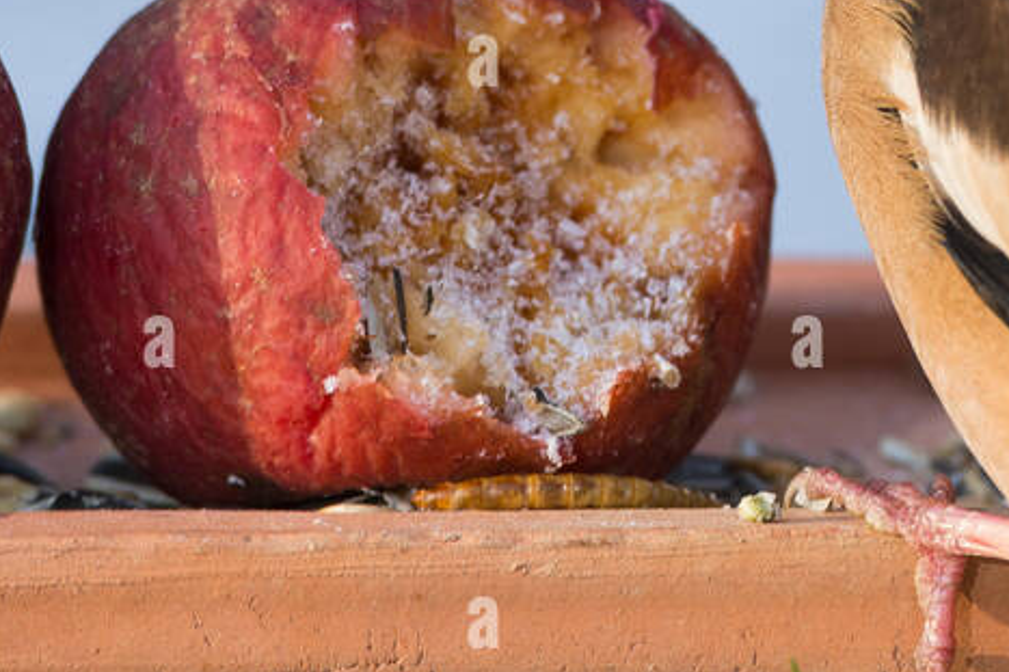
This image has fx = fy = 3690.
Input: What's the range from the camera to the red apple @ (405, 227)?
1: 38 centimetres
2: 18 centimetres
Output: 1: 38 centimetres
